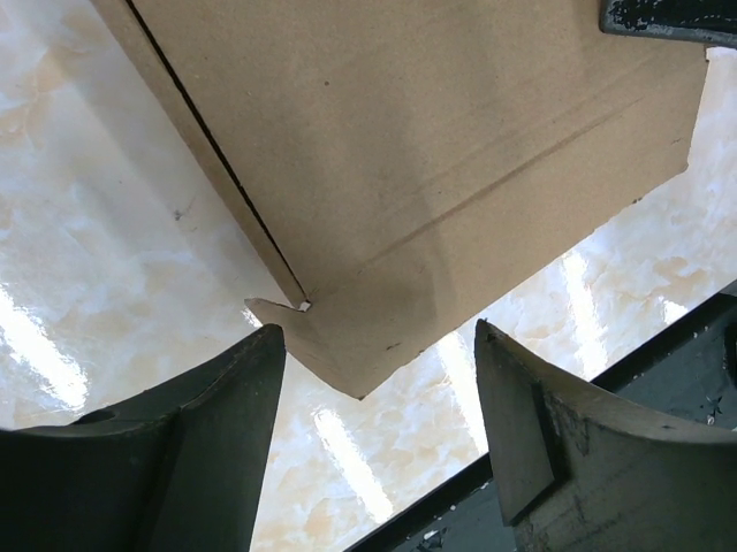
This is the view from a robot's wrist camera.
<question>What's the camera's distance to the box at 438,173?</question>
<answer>Roughly 13.5 centimeters.</answer>
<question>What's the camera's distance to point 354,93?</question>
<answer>Roughly 11.8 centimeters.</answer>
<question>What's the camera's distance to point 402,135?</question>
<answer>Roughly 12.7 centimeters.</answer>
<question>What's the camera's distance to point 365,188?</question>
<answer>Roughly 12.8 centimeters.</answer>
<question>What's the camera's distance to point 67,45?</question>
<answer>Roughly 13.5 centimeters.</answer>
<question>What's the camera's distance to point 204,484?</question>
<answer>Roughly 8.3 centimeters.</answer>
